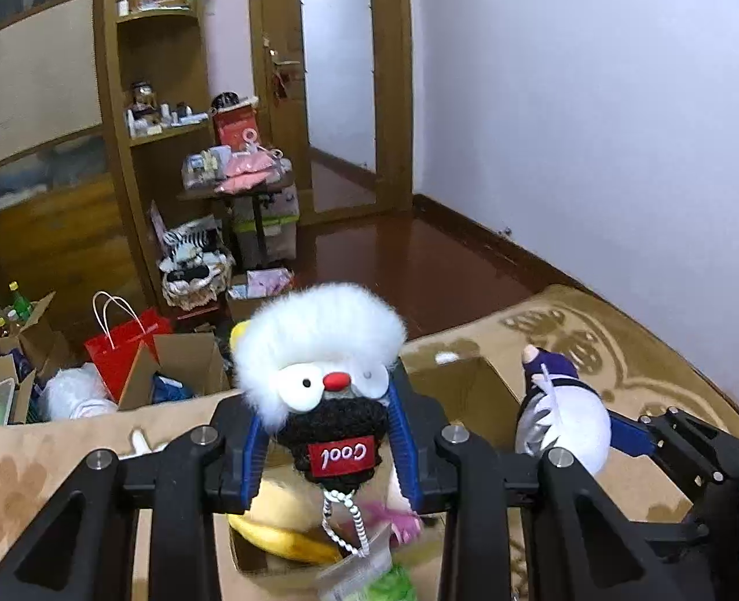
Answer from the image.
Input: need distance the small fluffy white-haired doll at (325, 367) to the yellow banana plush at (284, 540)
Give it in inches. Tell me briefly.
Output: Roughly 5.7 inches in a straight line.
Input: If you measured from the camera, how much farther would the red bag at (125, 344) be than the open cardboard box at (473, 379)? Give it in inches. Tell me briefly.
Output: Roughly 13.7 inches farther from the camera.
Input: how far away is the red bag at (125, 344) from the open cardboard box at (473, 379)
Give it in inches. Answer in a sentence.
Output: I get 29.7 inches.
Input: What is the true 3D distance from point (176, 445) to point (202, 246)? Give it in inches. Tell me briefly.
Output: Straight line: 49.1 inches.
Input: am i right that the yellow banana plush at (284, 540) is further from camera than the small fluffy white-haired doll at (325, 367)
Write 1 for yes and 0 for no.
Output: 1
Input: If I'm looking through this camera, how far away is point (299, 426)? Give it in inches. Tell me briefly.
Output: Looks like 3.4 inches.
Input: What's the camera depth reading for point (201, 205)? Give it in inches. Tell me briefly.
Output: Depth: 51.0 inches.
